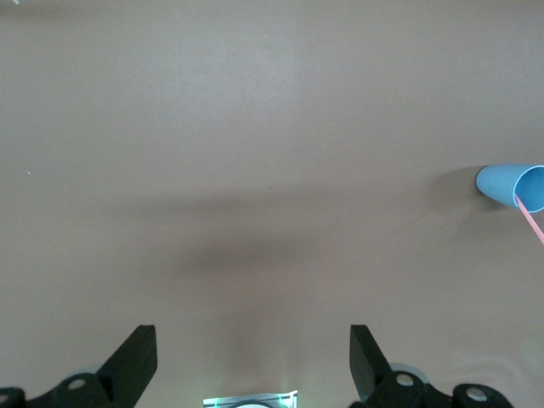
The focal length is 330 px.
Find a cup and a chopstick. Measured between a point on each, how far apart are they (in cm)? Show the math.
Cup: pixel (512, 185), depth ≈ 51.1 cm
Chopstick: pixel (530, 218), depth ≈ 48.0 cm
Difference in the image plane ≈ 5.1 cm
Depth difference = 51.1 − 48.0 = 3.1 cm
Distance = √(difference in the image plane² + depth difference²) = √(5.1² + 3.1²) = 6.0 cm
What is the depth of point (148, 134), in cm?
52.6
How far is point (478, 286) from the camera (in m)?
0.674
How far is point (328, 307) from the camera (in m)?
0.648
